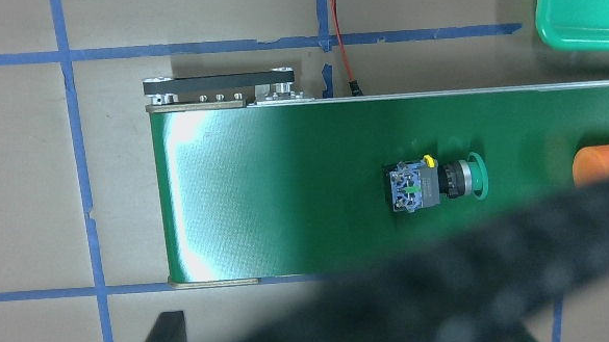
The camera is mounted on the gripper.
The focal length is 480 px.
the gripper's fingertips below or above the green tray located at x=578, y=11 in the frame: below
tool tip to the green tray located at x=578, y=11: 43 centimetres
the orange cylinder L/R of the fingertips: right
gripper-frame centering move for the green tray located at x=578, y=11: 26 centimetres right, then 15 centimetres up
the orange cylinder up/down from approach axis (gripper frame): 2 centimetres up
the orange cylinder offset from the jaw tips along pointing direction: 24 centimetres
